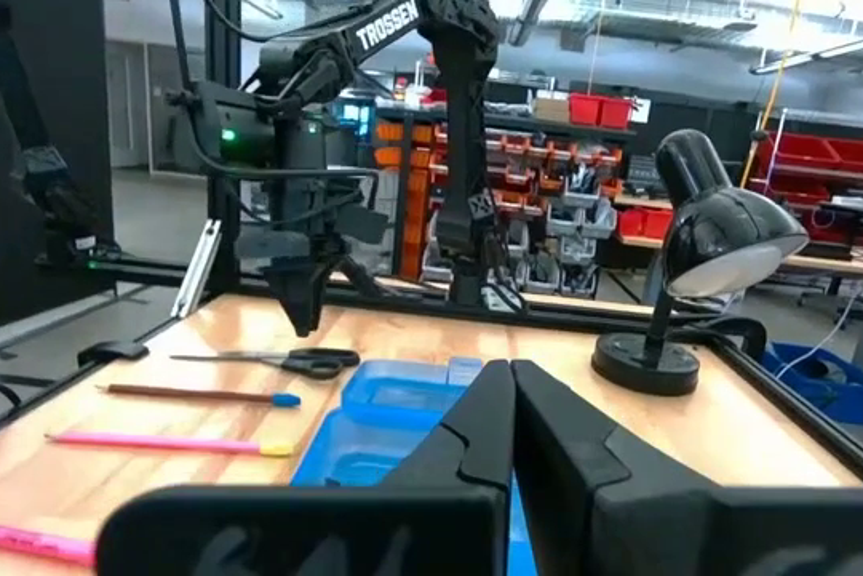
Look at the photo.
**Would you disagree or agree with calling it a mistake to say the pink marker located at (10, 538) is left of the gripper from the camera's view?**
Disagree.

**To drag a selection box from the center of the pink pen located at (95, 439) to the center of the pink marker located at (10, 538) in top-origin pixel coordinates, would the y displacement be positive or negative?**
Positive.

